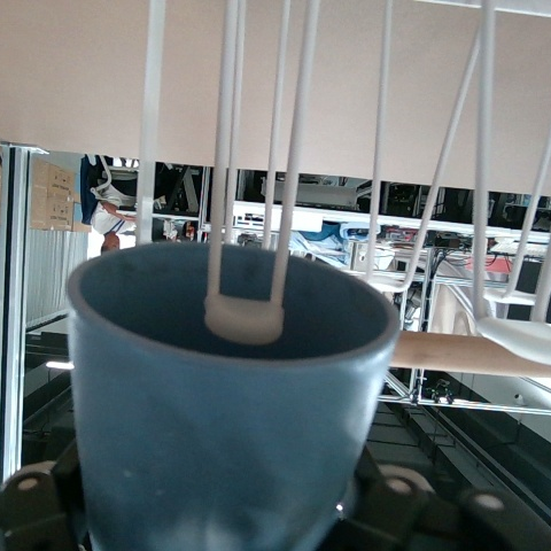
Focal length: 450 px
Query: how far is the light-blue cup seen at (218, 444) off the gripper line vertically in the hand cam
Use inches.
Result: up by 1.6
